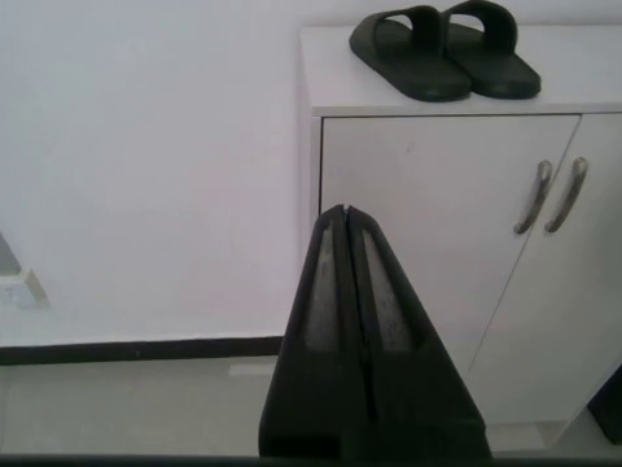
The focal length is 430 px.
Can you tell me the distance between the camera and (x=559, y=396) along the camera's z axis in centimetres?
57.9

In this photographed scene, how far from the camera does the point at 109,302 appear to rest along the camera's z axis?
672mm

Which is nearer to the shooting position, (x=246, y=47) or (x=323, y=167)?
(x=323, y=167)

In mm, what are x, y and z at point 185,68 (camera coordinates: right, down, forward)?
(-141, -185, 472)

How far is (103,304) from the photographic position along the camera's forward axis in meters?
0.672

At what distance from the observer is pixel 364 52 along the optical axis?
34.3cm

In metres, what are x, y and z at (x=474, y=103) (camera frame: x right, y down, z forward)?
(0.114, -0.091, 0.295)

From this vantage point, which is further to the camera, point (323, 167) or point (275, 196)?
point (275, 196)

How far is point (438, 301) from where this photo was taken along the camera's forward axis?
0.423 m

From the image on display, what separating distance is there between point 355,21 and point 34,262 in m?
0.551

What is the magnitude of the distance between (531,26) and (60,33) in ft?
1.692

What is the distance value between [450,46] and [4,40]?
17.70 inches

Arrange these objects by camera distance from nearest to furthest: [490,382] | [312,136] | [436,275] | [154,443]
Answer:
[312,136]
[436,275]
[490,382]
[154,443]

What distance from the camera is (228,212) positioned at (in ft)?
1.908

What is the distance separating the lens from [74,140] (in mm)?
507

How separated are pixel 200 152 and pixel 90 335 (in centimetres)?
40.9

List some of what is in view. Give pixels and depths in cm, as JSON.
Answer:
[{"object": "black slippers", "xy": [447, 49], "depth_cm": 34.7}]

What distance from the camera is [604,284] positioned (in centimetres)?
43.3
